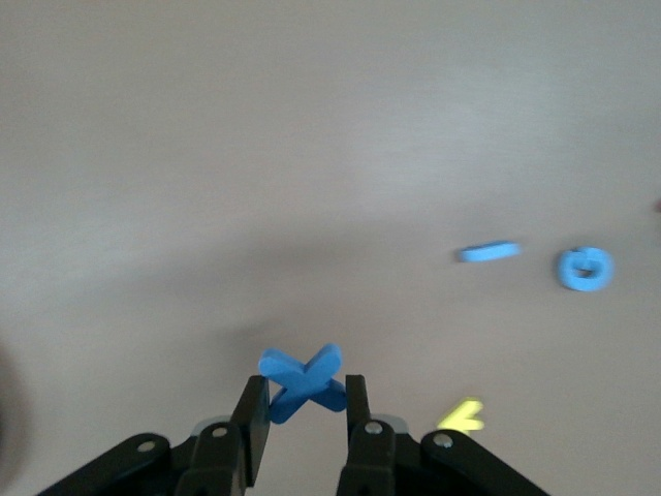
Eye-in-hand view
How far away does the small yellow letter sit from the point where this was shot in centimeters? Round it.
The depth of the small yellow letter is 30 centimeters.

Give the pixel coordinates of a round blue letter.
[586, 269]

